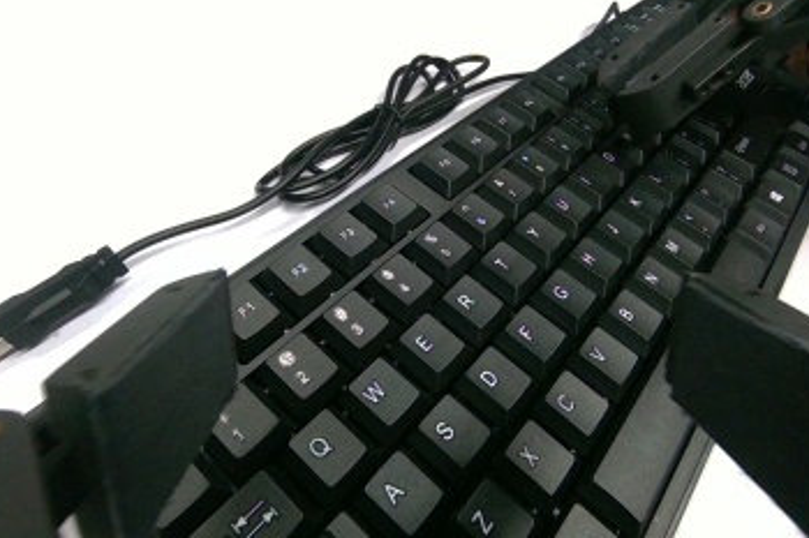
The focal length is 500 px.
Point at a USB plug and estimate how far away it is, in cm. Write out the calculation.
Position in the image: (38, 310)
Edges: (25, 292), (51, 331)
Apparent size = sqrt((51 - 25)^2 + (331 - 292)^2) = 47 px
Physical size ≈ 1.3 cm
Distance = focal length * physical size / apparent size = 500 * 1.3 / 47 = 13.8 cm
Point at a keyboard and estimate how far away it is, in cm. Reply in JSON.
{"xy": [451, 407], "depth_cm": 12.4}
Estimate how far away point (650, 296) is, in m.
0.155
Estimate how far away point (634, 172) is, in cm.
19.5
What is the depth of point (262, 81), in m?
0.229
